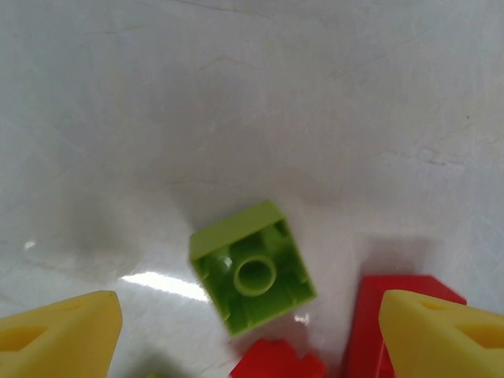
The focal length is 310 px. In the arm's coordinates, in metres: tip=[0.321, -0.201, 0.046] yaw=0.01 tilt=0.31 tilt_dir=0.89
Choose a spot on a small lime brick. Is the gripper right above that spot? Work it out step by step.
Small lime brick: pixel (252, 268)
Spot straight below the gripper: (246, 295)
Error right in the picture ≈ 0.004 m
Error up in the picture ≈ 0.007 m
Picture right, in the arm's axes = (cos(yaw), sin(yaw)) = (cos(0.01), sin(0.01)) = (1.000, 0.010)
Picture up, in the arm's axes = (-sin(yaw), cos(yaw)) = (-0.010, 1.000)
Move = error right × picture right + error up × picture up = 0.004 × (1.000, 0.010) + 0.007 × (-0.010, 1.000) = (0.004, 0.007) m
New position = tip + move = (0.321, -0.201) + (0.004, 0.007) = (0.325, -0.194) m
Distance to move = √(0.004² + 0.007²) = 0.008 m
Lined up (within 0.02 m)? 0.008 < 0.02, so yes
